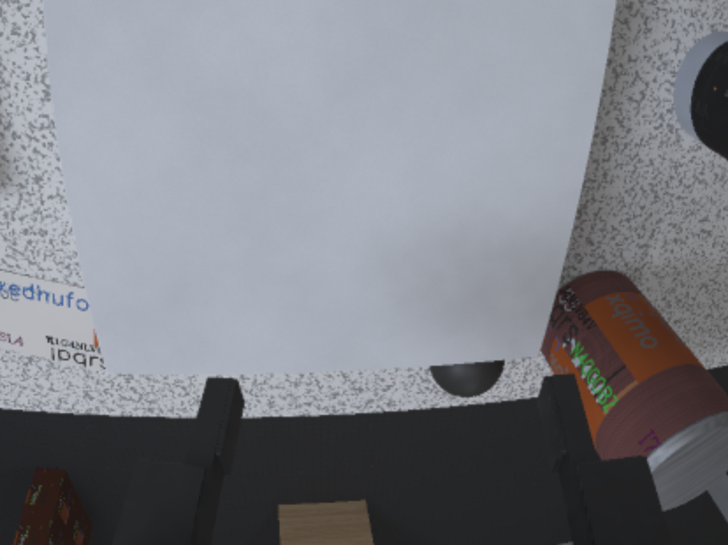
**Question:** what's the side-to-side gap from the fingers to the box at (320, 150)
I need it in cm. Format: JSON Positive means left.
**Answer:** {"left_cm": 2.3}

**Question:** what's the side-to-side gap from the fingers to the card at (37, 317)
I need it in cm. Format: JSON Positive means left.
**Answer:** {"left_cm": 18.2}

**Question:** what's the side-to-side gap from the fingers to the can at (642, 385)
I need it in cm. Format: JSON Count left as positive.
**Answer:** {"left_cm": -11.2}

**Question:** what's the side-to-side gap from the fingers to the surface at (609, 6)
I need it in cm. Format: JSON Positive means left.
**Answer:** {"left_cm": -7.6}

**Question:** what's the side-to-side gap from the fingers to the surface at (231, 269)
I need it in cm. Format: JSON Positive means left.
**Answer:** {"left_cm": 5.7}

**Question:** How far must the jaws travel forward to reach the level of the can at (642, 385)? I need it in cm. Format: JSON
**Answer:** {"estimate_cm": 5.8}

